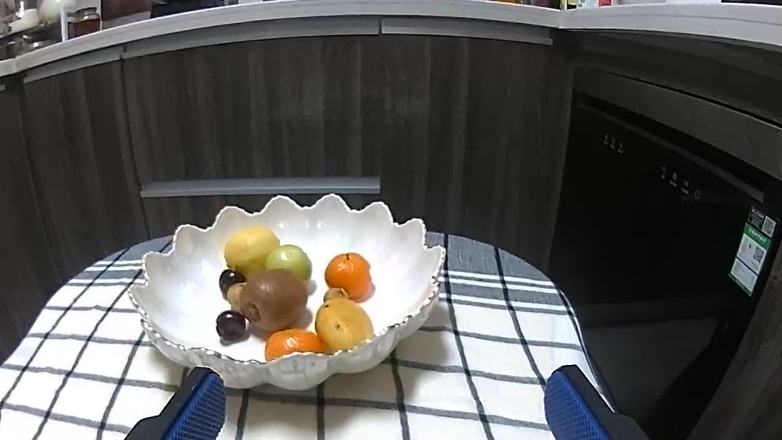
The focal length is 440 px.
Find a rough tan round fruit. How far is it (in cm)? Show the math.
Position in the image: (343, 324)
Opposite edges: (320, 337), (364, 309)
Span in pixels = sqrt((364 - 320)**2 + (337 - 309)**2) = 52 px
Actual span ~ 4.2 cm
Depth = focal length * actual span / span in pixels = 440 * 4.2 / 52 = 35.5 cm
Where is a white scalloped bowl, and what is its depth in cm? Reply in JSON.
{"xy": [177, 298], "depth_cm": 39.5}
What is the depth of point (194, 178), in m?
0.94
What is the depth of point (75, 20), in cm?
108.5
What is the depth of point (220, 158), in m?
0.92
